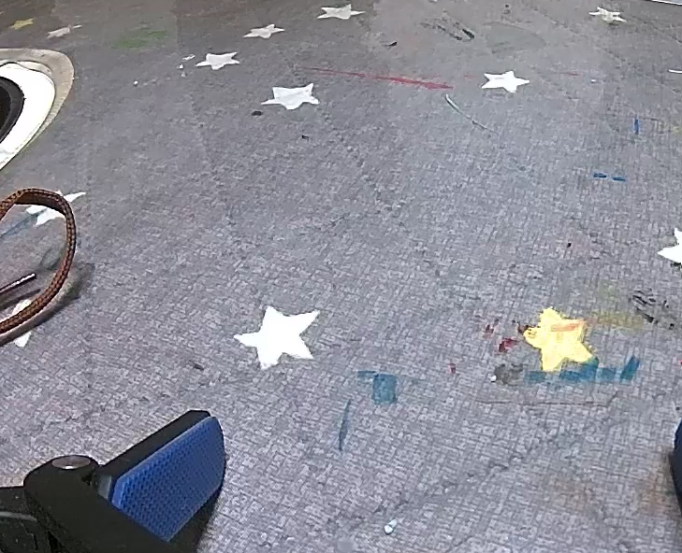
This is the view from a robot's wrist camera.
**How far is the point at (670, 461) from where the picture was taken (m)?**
I'd estimate 0.138 meters.

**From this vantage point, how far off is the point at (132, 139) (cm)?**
Around 28.9 centimeters.

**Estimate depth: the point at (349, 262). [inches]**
About 8.2 inches from the camera.

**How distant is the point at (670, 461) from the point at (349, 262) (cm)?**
Roughly 10.9 centimeters.

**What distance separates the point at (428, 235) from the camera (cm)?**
Around 21.4 centimeters.

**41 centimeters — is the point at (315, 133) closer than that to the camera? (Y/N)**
Y

